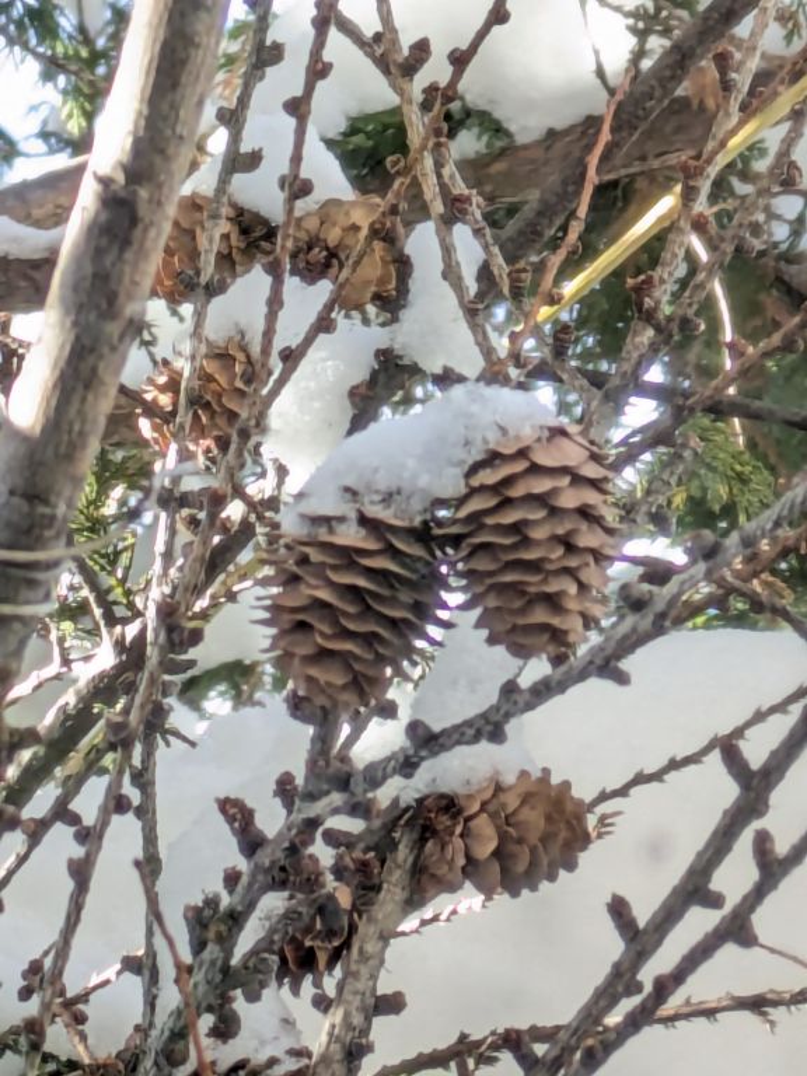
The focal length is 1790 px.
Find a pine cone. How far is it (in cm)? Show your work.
Pixel: (535, 542)
Endpoints: (527, 657), (547, 430)
Span in the image = √((547 - 527)² + (657 - 430)²) = 228 px
Real span ≈ 2.8 cm
Distance from the camera = focal length · real span / span in the image = 1790 · 2.8 / 228 = 22.0 cm
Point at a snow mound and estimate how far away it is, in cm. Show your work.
Pixel: (414, 456)
Endpoints: (282, 523), (537, 399)
Span in the image = √((537 - 282)² + (523 - 399)²) = 284 px
Real span ≈ 3.6 cm
Distance from the camera = focal length · real span / span in the image = 1790 · 3.6 / 284 = 22.7 cm
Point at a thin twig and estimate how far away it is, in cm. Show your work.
Pixel: (572, 224)
Endpoints: (516, 362), (631, 67)
Span in the image = √((631 - 516)² + (362 - 67)²) = 317 px
Real span ≈ 4.3 cm
Distance from the camera = focal length · real span / span in the image = 1790 · 4.3 / 317 = 24.3 cm
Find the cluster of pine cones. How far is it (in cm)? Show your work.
Pixel: (411, 570)
Endpoints: (273, 649), (607, 503)
Span in the image = √((607 - 273)² + (649 - 503)²) = 365 px
Real span ≈ 4.5 cm
Distance from the camera = focal length · real span / span in the image = 1790 · 4.5 / 365 = 22.1 cm
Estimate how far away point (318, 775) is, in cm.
22.0
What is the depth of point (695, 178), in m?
0.259
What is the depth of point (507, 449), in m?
0.224
